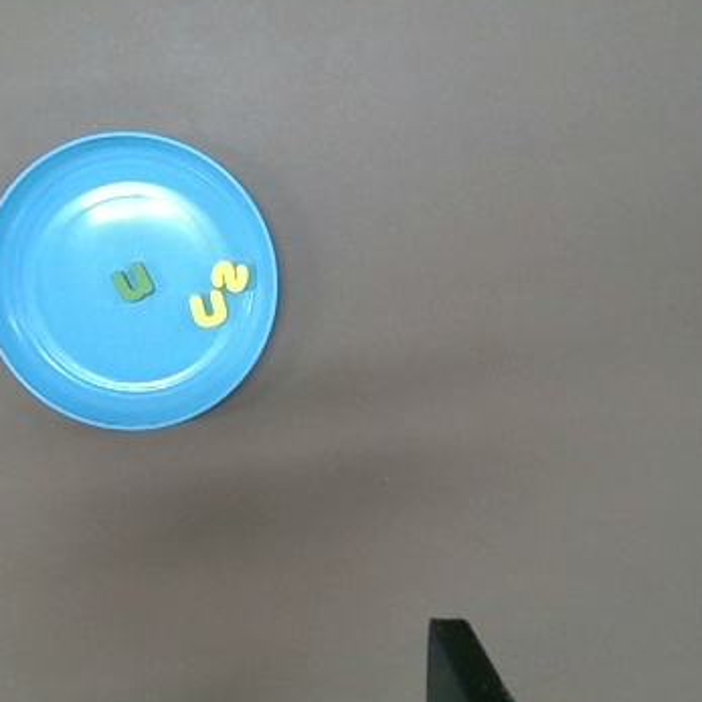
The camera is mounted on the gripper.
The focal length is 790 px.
three-part TCP move to the blue plate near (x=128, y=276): Left 7.3 centimeters / up 7.3 centimeters / forward 37.9 centimeters
